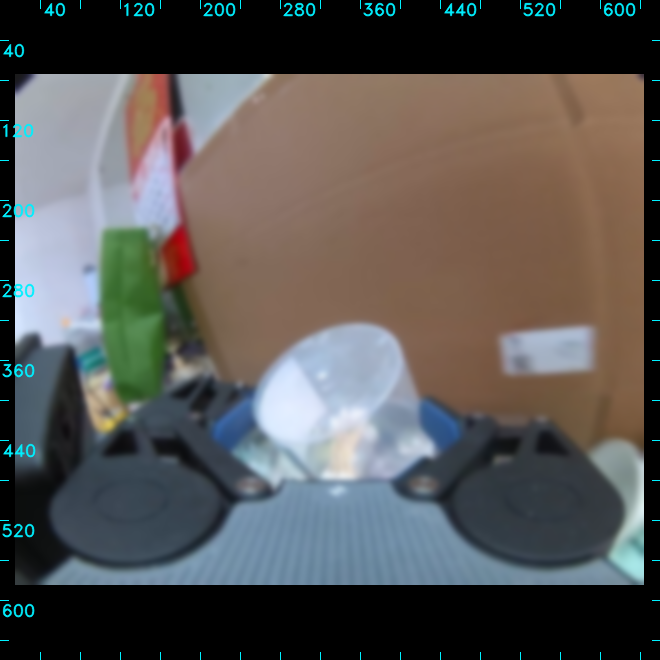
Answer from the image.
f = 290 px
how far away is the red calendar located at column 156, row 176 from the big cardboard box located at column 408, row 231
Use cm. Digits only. 53.4
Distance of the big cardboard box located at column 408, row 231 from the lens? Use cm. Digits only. 22.5
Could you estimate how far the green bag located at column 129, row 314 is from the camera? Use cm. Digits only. 47.4
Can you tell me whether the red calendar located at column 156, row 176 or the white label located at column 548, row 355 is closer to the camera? white label
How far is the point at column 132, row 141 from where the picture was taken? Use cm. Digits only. 53.3
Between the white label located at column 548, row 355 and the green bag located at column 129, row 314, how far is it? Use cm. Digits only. 64.6
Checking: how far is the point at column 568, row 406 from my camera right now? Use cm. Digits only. 19.0
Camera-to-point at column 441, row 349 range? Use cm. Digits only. 25.1
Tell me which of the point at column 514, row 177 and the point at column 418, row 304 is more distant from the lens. point at column 418, row 304
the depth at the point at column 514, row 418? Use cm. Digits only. 21.7
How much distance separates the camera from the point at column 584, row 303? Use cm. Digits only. 15.8
